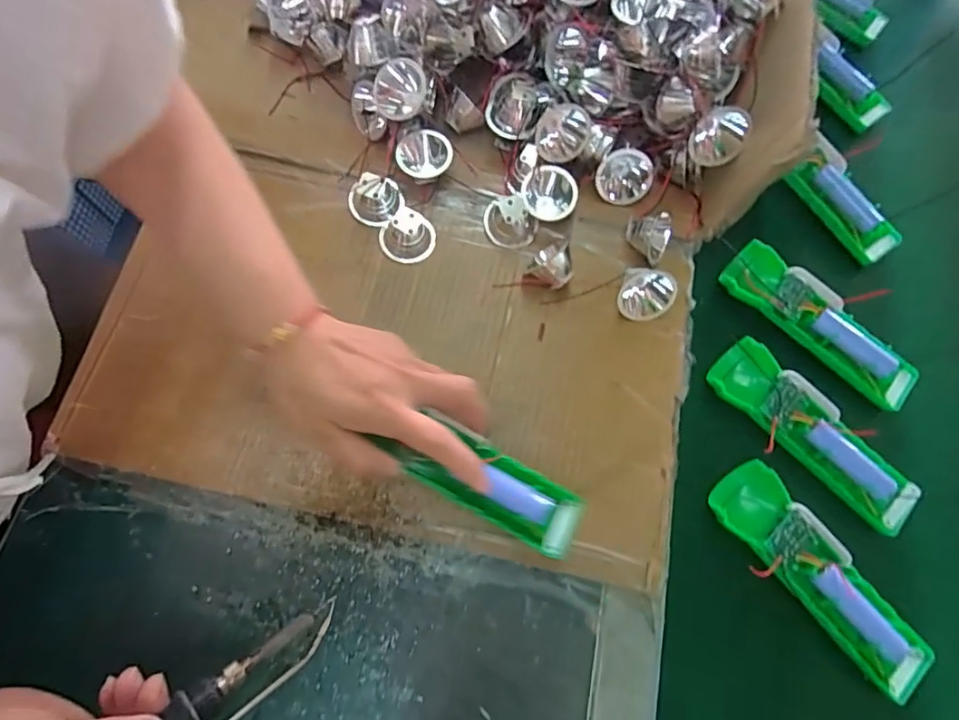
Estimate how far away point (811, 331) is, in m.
0.40
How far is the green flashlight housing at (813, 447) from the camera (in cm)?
37.7
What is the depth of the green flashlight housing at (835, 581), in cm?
34.5
